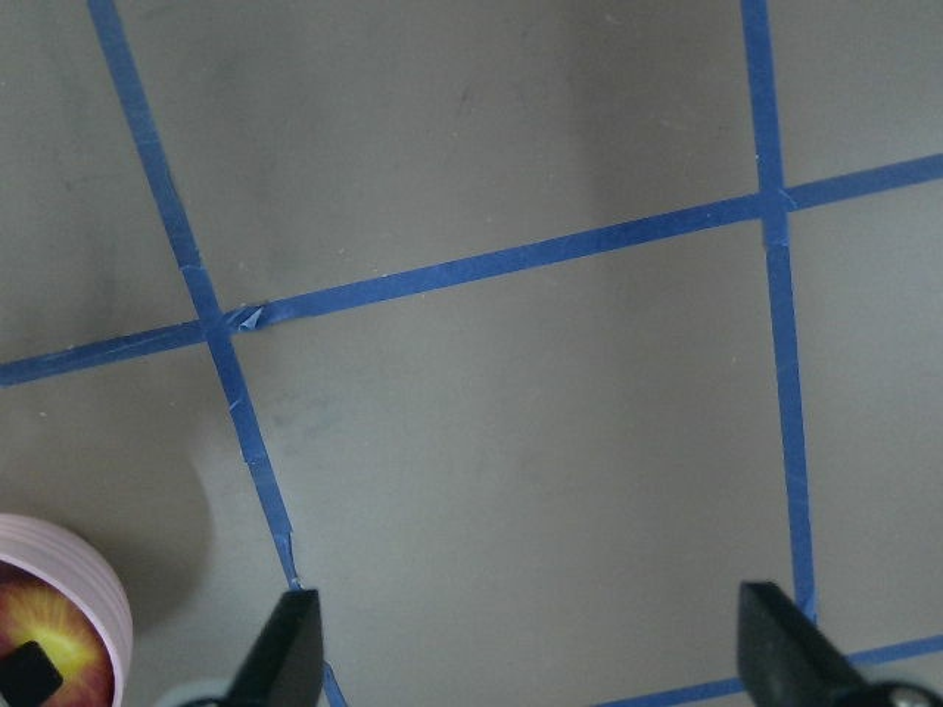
Query: How far left or right of the fingertips is the apple at (37, 611)?
Result: left 185mm
Query: How much do I need to move up or down, in my own frame, to center the gripper on the apple at (37, 611)?
Result: down 54mm
Query: Please estimate how far the apple at (37, 611) lies ahead of the gripper tips along its pointing axis.
Result: 100mm
